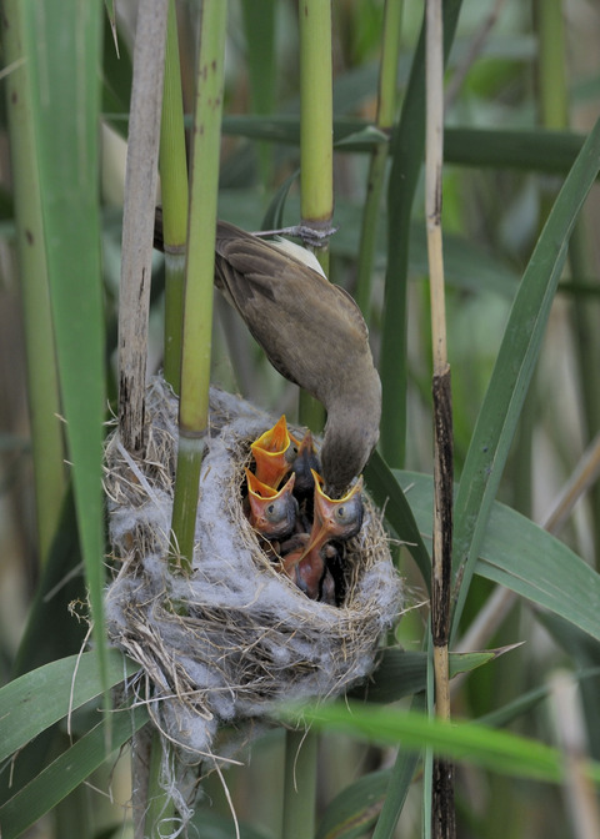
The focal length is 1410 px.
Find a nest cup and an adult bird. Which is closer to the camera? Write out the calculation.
Nest cup: at (229, 588), depth: about 51.1 cm
Adult bird: at (305, 338), depth: about 63.3 cm
Comparison: 51.1 < 63.3
Closer: nest cup
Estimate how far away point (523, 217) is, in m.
0.819
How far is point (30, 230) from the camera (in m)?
0.523
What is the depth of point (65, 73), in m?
0.349
